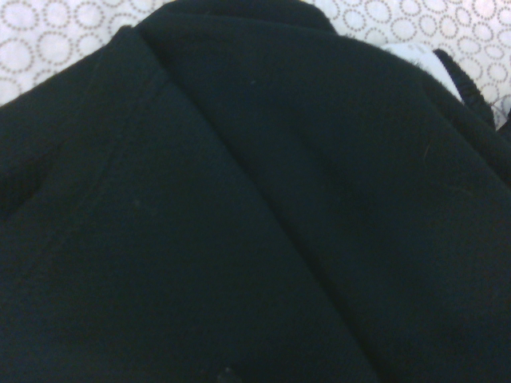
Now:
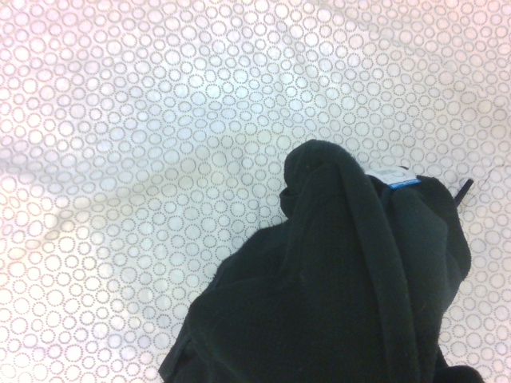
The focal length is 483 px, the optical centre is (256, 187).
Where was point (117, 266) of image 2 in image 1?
out of view
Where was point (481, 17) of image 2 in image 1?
out of view
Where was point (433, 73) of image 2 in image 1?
out of view
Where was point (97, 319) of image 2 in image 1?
out of view
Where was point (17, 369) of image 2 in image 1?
out of view
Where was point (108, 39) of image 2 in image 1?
out of view
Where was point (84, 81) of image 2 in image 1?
out of view
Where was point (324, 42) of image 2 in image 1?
out of view
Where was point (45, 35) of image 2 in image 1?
out of view
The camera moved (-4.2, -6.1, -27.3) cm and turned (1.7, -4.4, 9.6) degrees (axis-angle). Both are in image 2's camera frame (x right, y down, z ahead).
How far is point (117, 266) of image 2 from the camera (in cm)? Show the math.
In image 1: out of view, so can't triangulate
Depth by eye ≈ 50.2 cm
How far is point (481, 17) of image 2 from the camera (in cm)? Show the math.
In image 1: out of view, so can't triangulate
Depth by eye ≈ 57.2 cm
